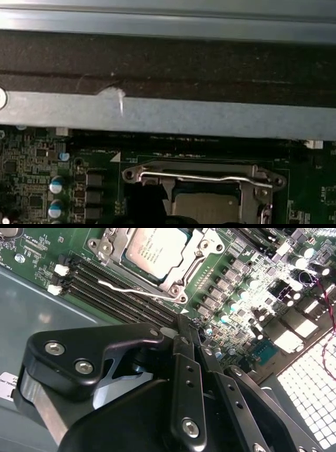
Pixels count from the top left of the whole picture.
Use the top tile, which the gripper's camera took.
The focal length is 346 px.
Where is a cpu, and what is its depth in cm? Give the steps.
Pixel: (201, 209)
Endpoints: (171, 214), (239, 214)
Size in pixels = 239 - 171 = 68 px
True size ≈ 4.2 cm
Depth = focal length · true size / size in pixels = 346 · 4.2 / 68 = 21.4 cm
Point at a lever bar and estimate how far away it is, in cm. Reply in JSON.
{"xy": [201, 179], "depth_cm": 21.2}
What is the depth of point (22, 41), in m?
0.066
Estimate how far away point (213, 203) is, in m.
0.208
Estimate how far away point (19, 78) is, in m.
0.067
